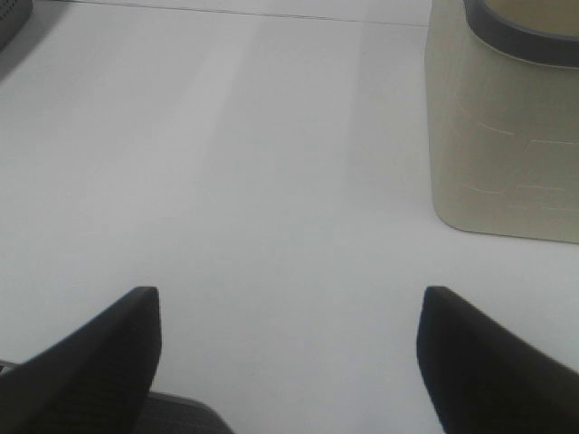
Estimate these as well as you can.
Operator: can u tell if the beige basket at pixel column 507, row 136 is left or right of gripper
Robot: right
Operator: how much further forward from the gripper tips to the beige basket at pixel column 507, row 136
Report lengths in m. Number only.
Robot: 0.218
